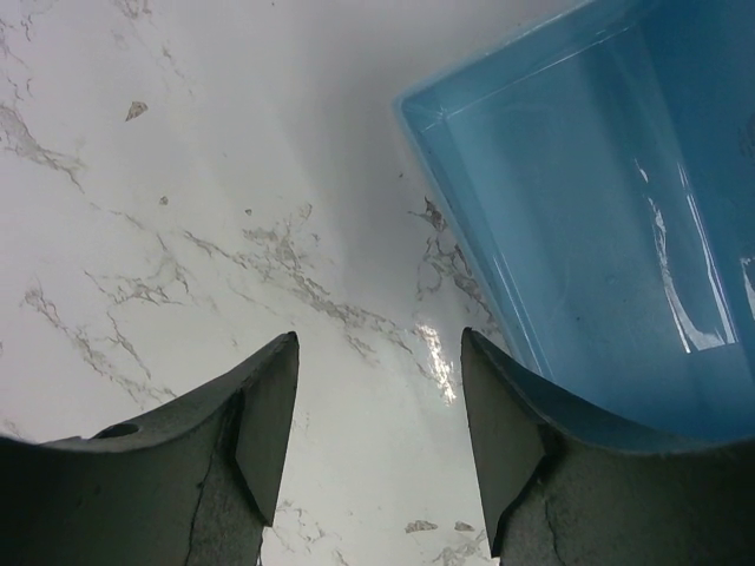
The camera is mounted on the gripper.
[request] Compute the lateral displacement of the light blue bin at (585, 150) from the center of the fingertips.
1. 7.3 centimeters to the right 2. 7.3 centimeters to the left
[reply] 1
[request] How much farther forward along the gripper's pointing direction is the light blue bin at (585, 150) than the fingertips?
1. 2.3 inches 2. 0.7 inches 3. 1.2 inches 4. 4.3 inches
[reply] 1
